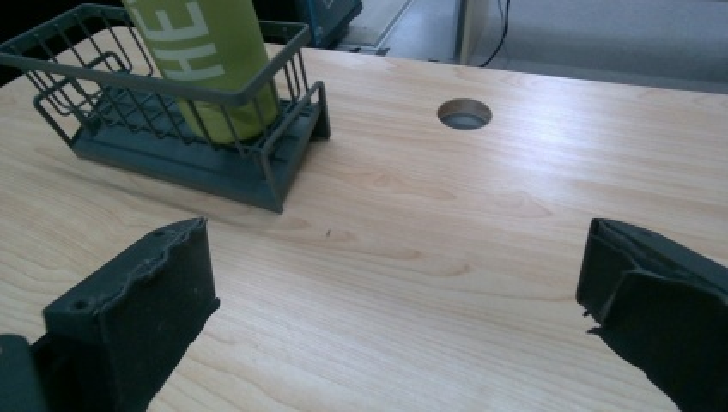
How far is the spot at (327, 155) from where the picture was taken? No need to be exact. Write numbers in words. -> thirty-three centimetres
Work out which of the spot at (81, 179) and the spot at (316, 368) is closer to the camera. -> the spot at (316, 368)
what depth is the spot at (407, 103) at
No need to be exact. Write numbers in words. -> thirty-six centimetres
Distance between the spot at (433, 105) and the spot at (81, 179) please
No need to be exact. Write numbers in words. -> thirty-three centimetres
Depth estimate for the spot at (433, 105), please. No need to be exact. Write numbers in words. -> thirty-six centimetres
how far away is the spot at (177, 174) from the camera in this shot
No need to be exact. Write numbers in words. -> thirty-one centimetres
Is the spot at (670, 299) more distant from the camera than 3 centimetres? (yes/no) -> yes
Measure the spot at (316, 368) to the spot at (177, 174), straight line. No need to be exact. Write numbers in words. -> twenty centimetres
